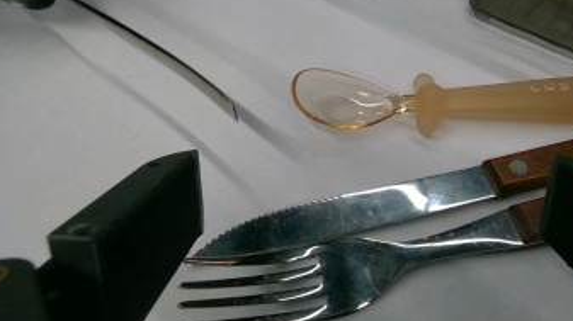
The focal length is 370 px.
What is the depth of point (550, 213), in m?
0.085
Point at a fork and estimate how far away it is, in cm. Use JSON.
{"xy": [356, 265], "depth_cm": 11.7}
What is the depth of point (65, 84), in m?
0.180
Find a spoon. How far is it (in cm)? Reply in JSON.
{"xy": [339, 99], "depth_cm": 16.2}
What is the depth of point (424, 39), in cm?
18.1
